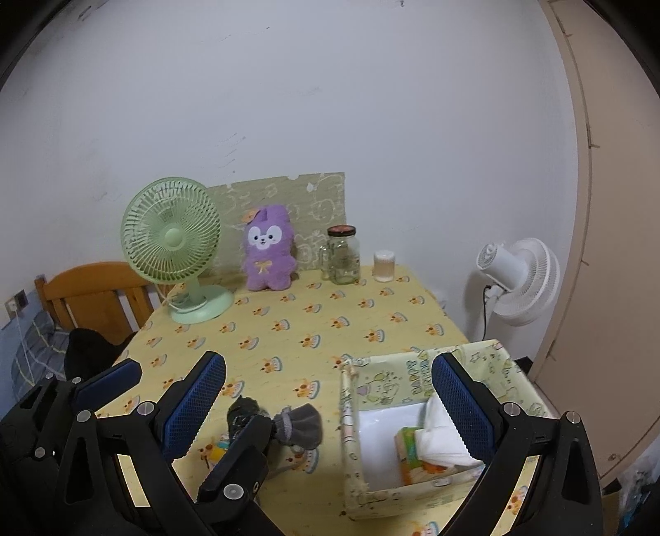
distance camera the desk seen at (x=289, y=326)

49.7cm

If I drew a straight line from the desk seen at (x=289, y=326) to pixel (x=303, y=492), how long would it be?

33.0cm

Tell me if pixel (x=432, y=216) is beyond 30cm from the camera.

Yes

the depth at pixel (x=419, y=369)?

26.3cm

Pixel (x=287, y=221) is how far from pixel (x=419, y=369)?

50.7cm

